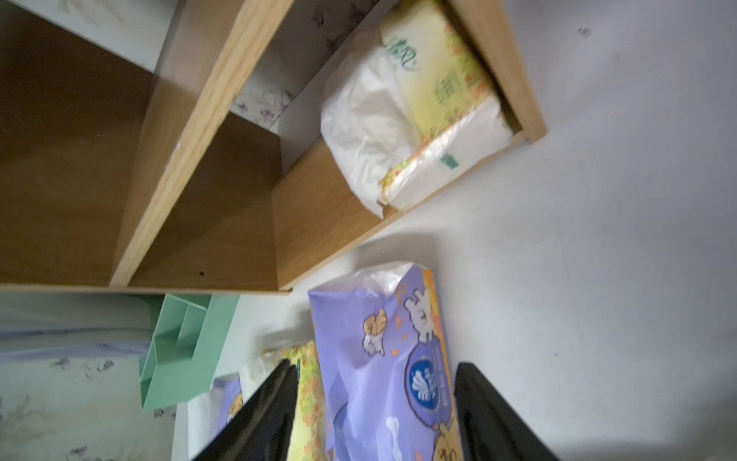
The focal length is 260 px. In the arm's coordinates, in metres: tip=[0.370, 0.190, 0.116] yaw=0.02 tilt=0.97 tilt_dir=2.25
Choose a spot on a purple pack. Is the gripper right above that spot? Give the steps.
Purple pack: pixel (370, 319)
Going straight down, the gripper lands at: (370, 377)
Error right in the image ~ -0.055 m
Error up in the image ~ 0.013 m
Image right, in the arm's axes = (cos(yaw), sin(yaw)) = (cos(0.02), sin(0.02)) = (1.000, 0.020)
Image up, in the arm's axes = (-sin(yaw), cos(yaw)) = (-0.020, 1.000)
Move = error right * image right + error up * image up = -0.055 * (1.000, 0.020) + 0.013 * (-0.020, 1.000) = (-0.055, 0.012) m
Target = tip + move = (0.370, 0.190) + (-0.055, 0.012) = (0.315, 0.202) m
Distance to move = sqrt((-0.055)**2 + 0.012**2) = 0.056 m
Lined up (within 0.02 m)? 0.056 >= 0.02, so no
